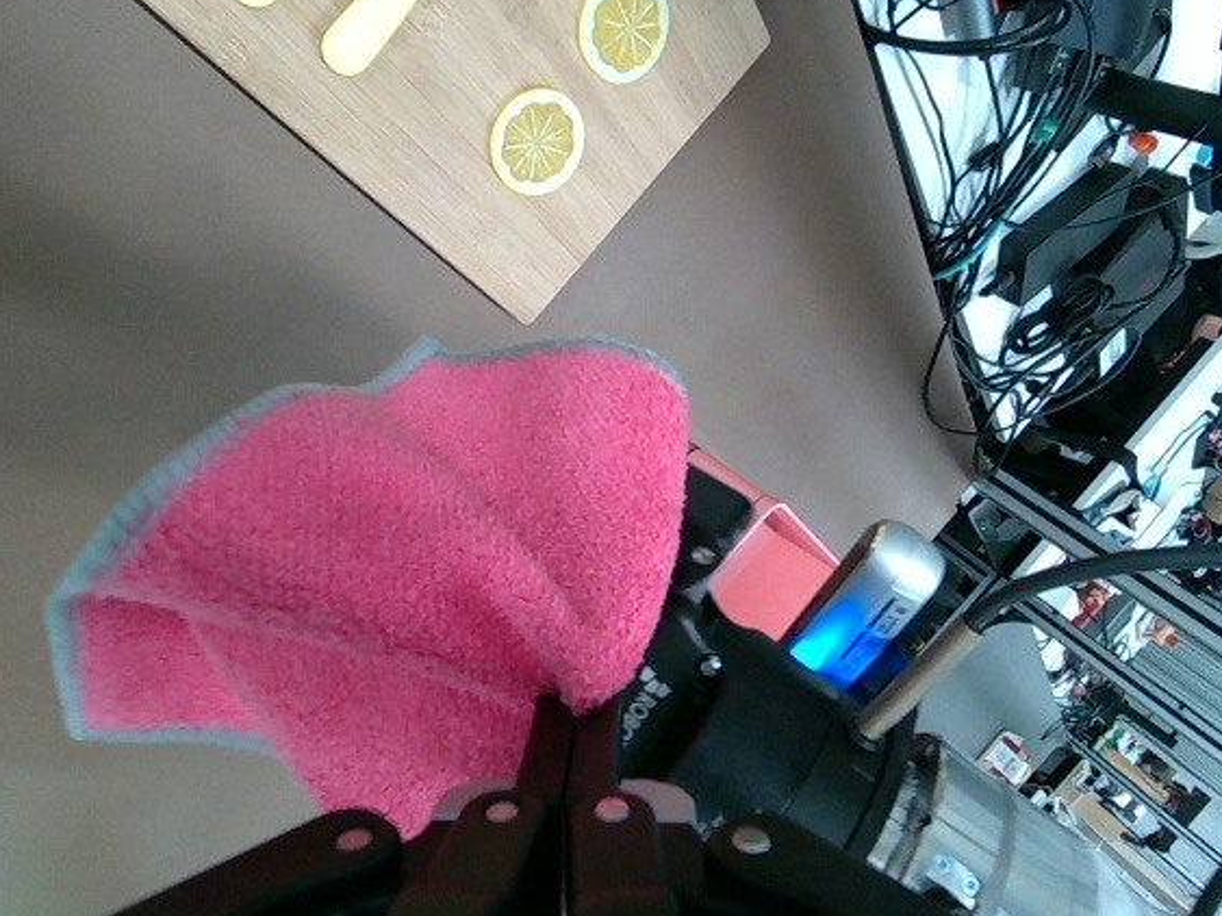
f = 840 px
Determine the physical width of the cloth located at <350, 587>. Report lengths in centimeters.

10.5 centimeters

